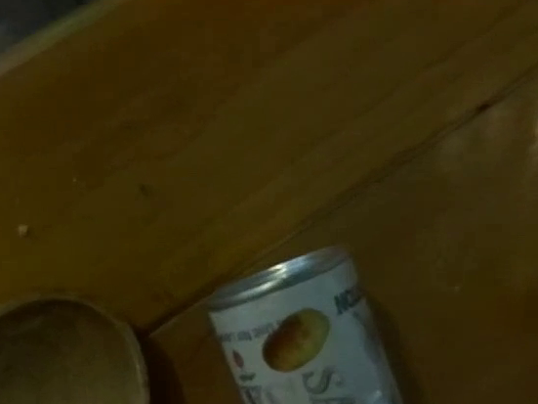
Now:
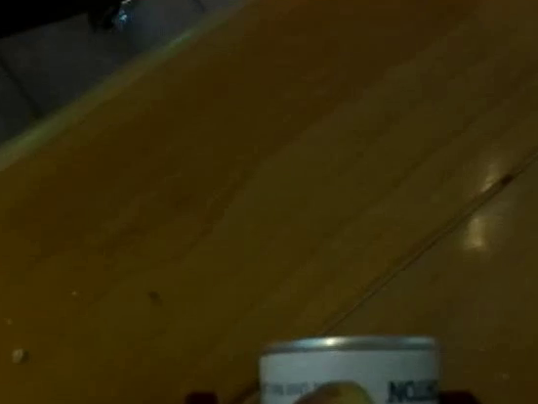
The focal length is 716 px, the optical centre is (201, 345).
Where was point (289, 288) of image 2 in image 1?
[266, 191]
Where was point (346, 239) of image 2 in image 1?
[323, 151]
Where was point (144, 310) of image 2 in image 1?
[134, 200]
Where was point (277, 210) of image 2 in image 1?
[262, 119]
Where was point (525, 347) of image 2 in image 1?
[478, 264]
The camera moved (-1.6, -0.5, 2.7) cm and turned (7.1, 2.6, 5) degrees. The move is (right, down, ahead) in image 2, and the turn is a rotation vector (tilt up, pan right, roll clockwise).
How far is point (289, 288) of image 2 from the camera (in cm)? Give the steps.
Match in image 1: (266, 191)
Lens distortion: small
Without the rotation = (266, 191) rotated by (-7.1, -2.6, -5) degrees = (223, 279)
Disparity in x = 223 − 289 = -66 px
Pixels from centre = 223 − 201 = 22 px
Depth = (focal length × move right − pixels from centre × move ahead) ÷ disparity = (716 × (-1.6) − 22 × 2.7) ÷ (-66) = (-1145.6 − 59.4) ÷ (-66) = -1205 ÷ (-66) = 18.3 cm
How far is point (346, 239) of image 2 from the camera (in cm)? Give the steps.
Match in image 1: (323, 151)
Lens distortion: small
Without the rotation = (323, 151) rotated by (-7.1, -2.6, -5) degrees = (274, 236)
Disparity in x = 274 − 346 = -72 px
Pixels from centre = 274 − 201 = 73 px
Depth = (focal length × move right − pixels from centre × move ahead) ÷ disparity = (716 × (-1.6) − 73 × 2.7) ÷ (-72) = (-1145.6 − 197.1) ÷ (-72) = -1342.7 ÷ (-72) = 18.6 cm
